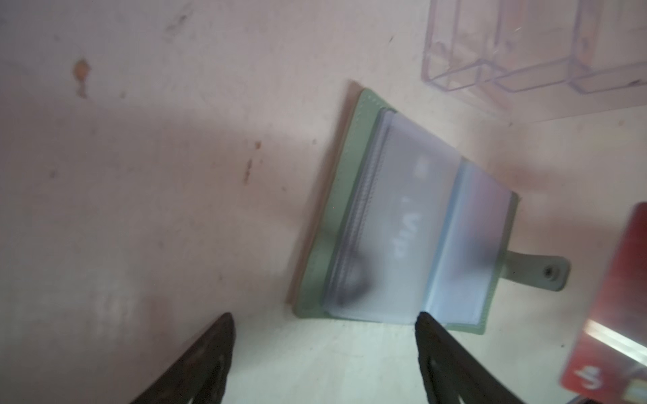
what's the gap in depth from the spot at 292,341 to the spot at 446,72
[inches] 1.0in
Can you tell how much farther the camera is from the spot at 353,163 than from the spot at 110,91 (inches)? 1.6in
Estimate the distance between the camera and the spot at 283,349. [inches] 4.3in
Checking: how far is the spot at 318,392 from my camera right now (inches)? 4.7in
